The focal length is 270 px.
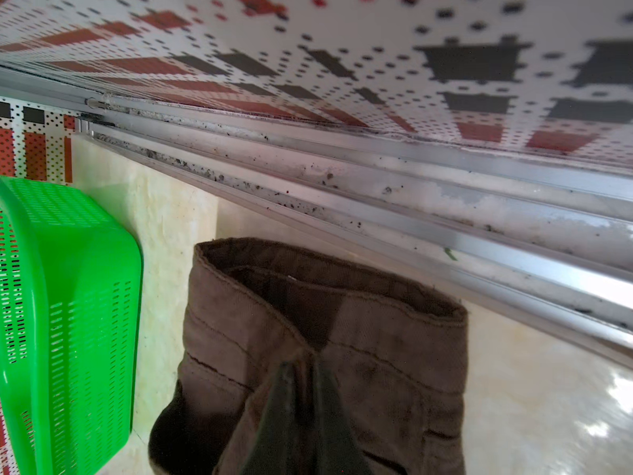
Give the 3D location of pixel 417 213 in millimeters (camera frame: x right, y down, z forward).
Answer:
(61, -13, 165)

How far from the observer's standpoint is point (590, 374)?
110 mm

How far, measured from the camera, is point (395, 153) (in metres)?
0.177

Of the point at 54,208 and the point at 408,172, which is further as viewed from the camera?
the point at 54,208

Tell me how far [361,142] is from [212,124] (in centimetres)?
15.8

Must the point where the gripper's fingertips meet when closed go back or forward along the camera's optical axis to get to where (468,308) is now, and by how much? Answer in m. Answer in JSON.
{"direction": "forward", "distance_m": 0.035}

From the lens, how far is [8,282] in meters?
0.355

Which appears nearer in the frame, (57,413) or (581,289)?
(581,289)

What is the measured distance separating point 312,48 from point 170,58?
0.081m

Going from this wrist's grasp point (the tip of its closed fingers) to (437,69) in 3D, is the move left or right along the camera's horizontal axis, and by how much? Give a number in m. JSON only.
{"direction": "right", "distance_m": 0.039}

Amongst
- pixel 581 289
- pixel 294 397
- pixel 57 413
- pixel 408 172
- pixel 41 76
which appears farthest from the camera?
pixel 41 76

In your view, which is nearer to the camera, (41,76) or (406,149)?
(406,149)

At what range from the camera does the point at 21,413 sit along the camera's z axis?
0.375m

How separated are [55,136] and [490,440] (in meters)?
0.598

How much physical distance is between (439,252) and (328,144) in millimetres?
105

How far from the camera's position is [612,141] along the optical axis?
0.333ft

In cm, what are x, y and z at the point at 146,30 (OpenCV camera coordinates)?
(-6.2, -7.1, 9.2)

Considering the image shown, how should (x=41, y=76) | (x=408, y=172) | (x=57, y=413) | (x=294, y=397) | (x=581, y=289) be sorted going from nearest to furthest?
(x=294, y=397), (x=581, y=289), (x=408, y=172), (x=57, y=413), (x=41, y=76)

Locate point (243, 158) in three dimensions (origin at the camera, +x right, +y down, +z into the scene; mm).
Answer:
(-66, -67, 235)

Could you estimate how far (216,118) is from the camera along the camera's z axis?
25.3cm

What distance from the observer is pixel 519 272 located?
0.440 feet

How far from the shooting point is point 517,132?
115 mm

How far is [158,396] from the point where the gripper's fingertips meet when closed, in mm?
297

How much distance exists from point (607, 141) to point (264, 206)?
17.7 cm

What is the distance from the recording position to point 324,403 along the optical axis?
0.074 meters

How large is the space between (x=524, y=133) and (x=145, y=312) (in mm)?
357

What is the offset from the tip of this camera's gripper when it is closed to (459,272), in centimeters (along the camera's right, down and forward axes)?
(8.1, -3.2, 5.0)
